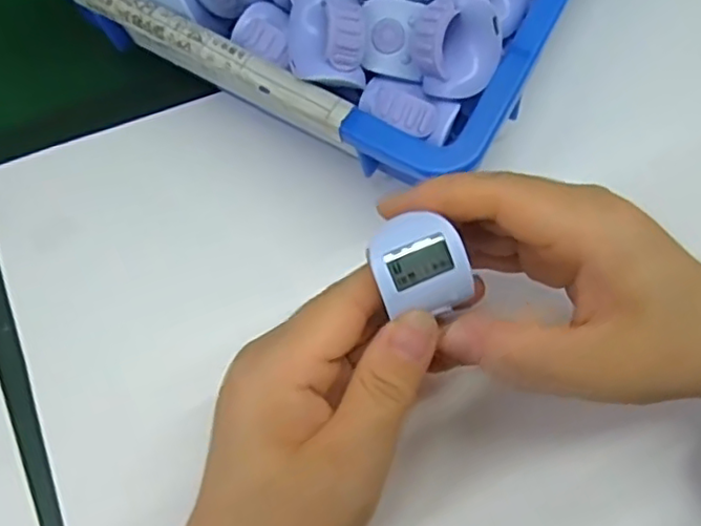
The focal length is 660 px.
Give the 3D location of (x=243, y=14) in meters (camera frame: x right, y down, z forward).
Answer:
(-0.045, -0.108, 0.292)

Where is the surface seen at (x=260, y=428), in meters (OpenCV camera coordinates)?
(-0.027, 0.051, 0.207)

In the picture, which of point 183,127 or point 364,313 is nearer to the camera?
point 364,313

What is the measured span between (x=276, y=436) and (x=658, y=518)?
6.69 inches

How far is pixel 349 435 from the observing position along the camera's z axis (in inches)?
8.09

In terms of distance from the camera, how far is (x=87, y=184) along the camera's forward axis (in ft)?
1.099

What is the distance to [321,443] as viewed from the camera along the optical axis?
8.04 inches

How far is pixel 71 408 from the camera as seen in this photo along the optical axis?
30.4cm

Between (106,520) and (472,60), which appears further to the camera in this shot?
(106,520)

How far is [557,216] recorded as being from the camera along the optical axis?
20.3cm

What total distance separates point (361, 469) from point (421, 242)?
0.073 m

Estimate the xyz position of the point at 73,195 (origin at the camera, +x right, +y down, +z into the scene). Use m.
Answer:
(-0.130, -0.032, 0.333)

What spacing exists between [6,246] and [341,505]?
21.5 centimetres

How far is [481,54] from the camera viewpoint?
25.8 cm

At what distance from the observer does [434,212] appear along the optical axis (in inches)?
8.40

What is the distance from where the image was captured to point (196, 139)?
13.35 inches

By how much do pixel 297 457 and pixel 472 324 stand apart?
0.068m

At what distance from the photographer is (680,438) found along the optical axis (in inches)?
10.40

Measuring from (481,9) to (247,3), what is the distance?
0.103 metres

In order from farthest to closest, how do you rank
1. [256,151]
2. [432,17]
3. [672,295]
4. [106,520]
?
[256,151], [106,520], [432,17], [672,295]

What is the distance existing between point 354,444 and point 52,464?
157 mm

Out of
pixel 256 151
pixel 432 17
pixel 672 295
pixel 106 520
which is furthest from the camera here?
pixel 256 151

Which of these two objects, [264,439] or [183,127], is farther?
[183,127]
